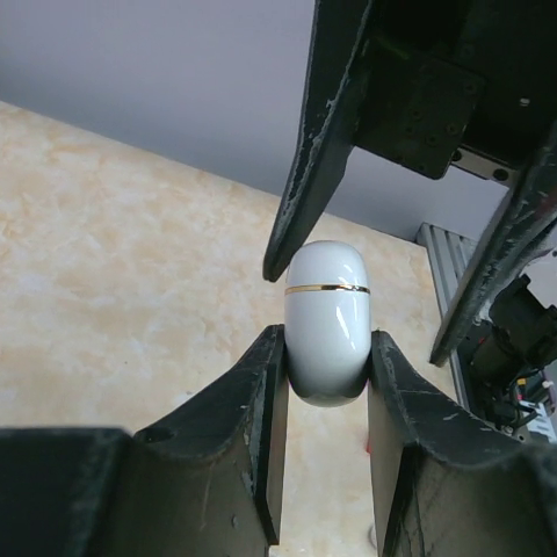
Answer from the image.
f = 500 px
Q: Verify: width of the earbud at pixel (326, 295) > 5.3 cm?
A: No
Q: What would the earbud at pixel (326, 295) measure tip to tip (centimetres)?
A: 4.2 cm
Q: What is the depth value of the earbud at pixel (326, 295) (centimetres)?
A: 12.3 cm
